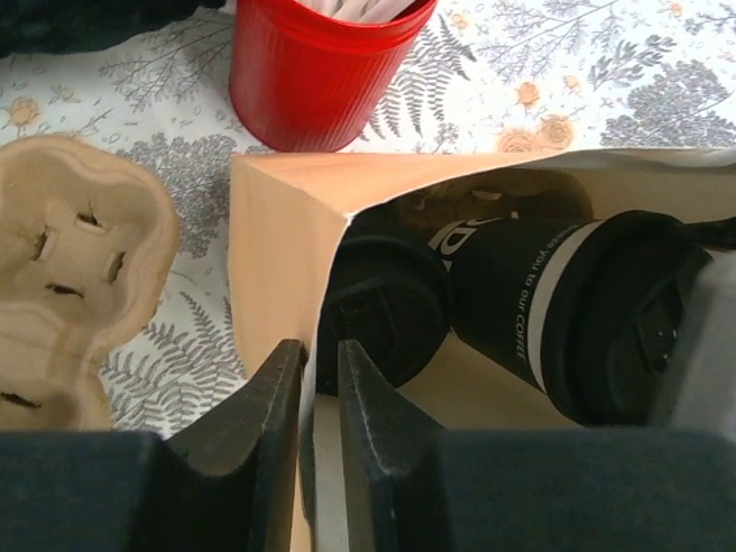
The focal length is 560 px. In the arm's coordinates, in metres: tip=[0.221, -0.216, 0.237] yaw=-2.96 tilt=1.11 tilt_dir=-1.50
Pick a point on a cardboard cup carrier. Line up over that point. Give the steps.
Cardboard cup carrier: at (41, 287)
Where the gripper would land: (247, 376)
Gap right in the image ≈ -0.122 m
Gap up in the image ≈ 0.047 m
Image right, in the arm's axes = (cos(yaw), sin(yaw)) = (cos(-2.96), sin(-2.96)) = (-0.984, -0.181)
Image up, in the arm's axes = (-sin(yaw), cos(yaw)) = (0.181, -0.984)
Move = gap right × image right + gap up × image up = -0.122 × (-0.984, -0.181) + 0.047 × (0.181, -0.984) = (0.129, -0.024) m
Target = tip + move = (0.221, -0.216) + (0.129, -0.024) = (0.350, -0.240) m
Length of the move = √(0.129² + (-0.024)²) = 0.131 m
Lined up before moving (within 0.02 m)? 0.131 ≥ 0.02, so no
